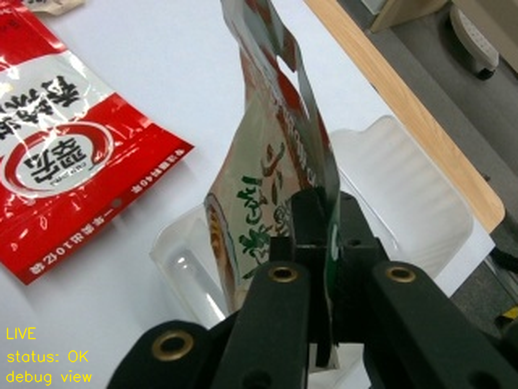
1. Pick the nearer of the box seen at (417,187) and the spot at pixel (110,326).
spot at pixel (110,326)
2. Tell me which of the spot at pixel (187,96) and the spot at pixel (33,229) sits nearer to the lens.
spot at pixel (33,229)
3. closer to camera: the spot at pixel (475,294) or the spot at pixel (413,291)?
spot at pixel (413,291)
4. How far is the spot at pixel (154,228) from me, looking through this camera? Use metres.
0.299
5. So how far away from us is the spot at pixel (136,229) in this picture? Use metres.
0.294
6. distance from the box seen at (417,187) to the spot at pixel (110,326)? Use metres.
0.278
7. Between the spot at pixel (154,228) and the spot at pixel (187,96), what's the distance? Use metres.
0.143
